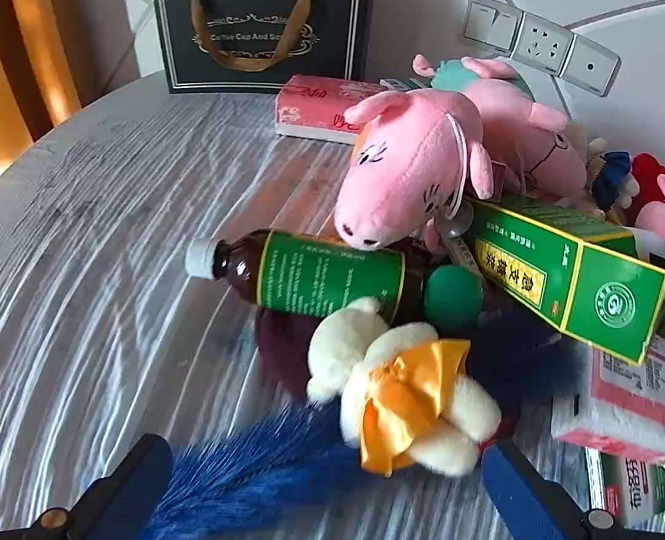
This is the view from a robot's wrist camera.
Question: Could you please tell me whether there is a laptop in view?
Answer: No, there is no laptop in view.

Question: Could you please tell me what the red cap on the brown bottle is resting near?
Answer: The cap on the brown bottle is actually white, not red, and it rests over the bare grey tabletop.

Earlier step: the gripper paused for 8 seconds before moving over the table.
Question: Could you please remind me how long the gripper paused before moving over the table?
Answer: The gripper paused for 8 seconds.

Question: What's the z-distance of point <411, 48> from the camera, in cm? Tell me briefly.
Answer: Point <411, 48> has a depth from the camera of 49.3 cm.

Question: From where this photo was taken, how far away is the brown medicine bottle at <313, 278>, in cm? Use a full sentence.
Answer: The estimated depth of the brown medicine bottle at <313, 278> from the camera is 21.8 cm.

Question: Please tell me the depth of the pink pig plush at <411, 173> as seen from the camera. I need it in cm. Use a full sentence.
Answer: The range from the camera to the pink pig plush at <411, 173> is 19.6 cm.

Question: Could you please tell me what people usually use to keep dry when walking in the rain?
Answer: An umbrella or a raincoat.

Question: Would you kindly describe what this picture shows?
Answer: A gripper reaches over a table holding plush toys, a brown bottle, several boxes, a dark gift bag and something blue and feathery.

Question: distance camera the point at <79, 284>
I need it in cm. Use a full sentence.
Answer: In this image, the depth of the point at <79, 284> is roughly 27.0 cm.

